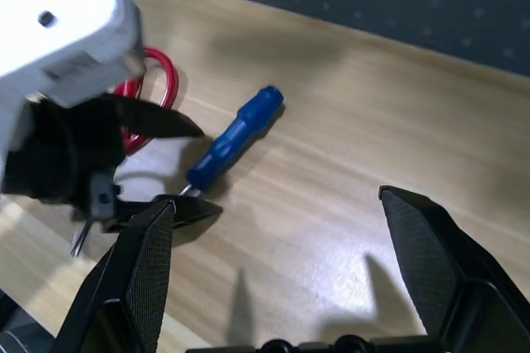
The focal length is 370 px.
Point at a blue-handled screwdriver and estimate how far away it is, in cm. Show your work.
Pixel: (251, 121)
Endpoints: (222, 135), (240, 153)
Size in the image = sqrt((240 - 222)^2 + (153 - 135)^2) = 25 px
Actual size ≈ 1.7 cm
Depth = focal length * actual size / size in the image = 370 * 1.7 / 25 = 25.2 cm
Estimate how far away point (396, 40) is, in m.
0.266
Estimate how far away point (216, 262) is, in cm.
24.3
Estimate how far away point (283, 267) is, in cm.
23.2
